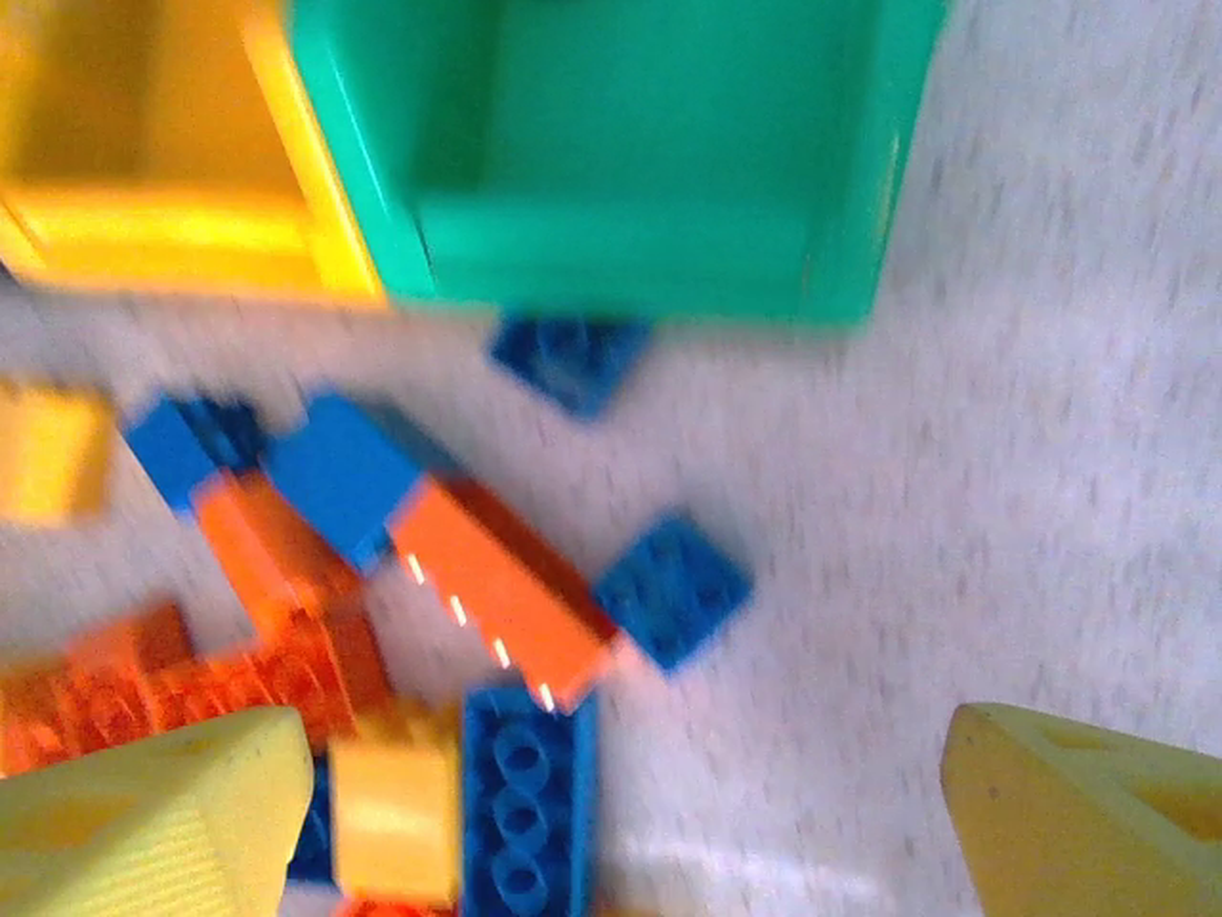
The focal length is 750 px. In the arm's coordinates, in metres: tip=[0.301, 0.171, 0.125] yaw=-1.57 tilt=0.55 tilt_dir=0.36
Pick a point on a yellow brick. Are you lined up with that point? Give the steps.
Yellow brick: at (52, 430)
Going straight down, the gripper lands at: (705, 624)
Offset right in the image ≈ -0.199 m
Offset up in the image ≈ 0.055 m
Image right, in the arm's axes = (cos(yaw), sin(yaw)) = (cos(-1.57), sin(-1.57)) = (0.001, -1.000)
Image up, in the arm's axes = (-sin(yaw), cos(yaw)) = (1.000, 0.001)
Move = offset right × image right + offset up × image up = -0.199 × (0.001, -1.000) + 0.055 × (1.000, 0.001) = (0.055, 0.199) m
New position = tip + move = (0.301, 0.171) + (0.055, 0.199) = (0.356, 0.370) m
Distance to move = √(0.055² + 0.199²) = 0.206 m
Lined up (within 0.02 m)? 0.206 ≥ 0.02, so no
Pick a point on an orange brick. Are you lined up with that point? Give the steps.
Orange brick: at (499, 577)
Going straight down, the gripper lands at: (705, 624)
Offset right in the image ≈ -0.050 m
Offset up in the image ≈ 0.012 m
Image right, in the arm's axes = (cos(yaw), sin(yaw)) = (cos(-1.57), sin(-1.57)) = (0.001, -1.000)
Image up, in the arm's axes = (-sin(yaw), cos(yaw)) = (1.000, 0.001)
Move = offset right × image right + offset up × image up = -0.050 × (0.001, -1.000) + 0.012 × (1.000, 0.001) = (0.012, 0.050) m
New position = tip + move = (0.301, 0.171) + (0.012, 0.050) = (0.313, 0.221) m
Distance to move = √(0.012² + 0.050²) = 0.051 m
Lined up (within 0.02 m)? 0.051 ≥ 0.02, so no
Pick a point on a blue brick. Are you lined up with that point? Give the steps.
Blue brick: at (527, 759)
Going straight down, the gripper lands at: (705, 624)
Offset right in the image ≈ -0.047 m
Offset up in the image ≈ -0.037 m
Image right, in the arm's axes = (cos(yaw), sin(yaw)) = (cos(-1.57), sin(-1.57)) = (0.001, -1.000)
Image up, in the arm's axes = (-sin(yaw), cos(yaw)) = (1.000, 0.001)
Move = offset right × image right + offset up × image up = -0.047 × (0.001, -1.000) + (-0.037) × (1.000, 0.001) = (-0.037, 0.047) m
New position = tip + move = (0.301, 0.171) + (-0.037, 0.047) = (0.264, 0.218) m
Distance to move = √((-0.037)² + 0.047²) = 0.060 m
Lined up (within 0.02 m)? 0.060 ≥ 0.02, so no
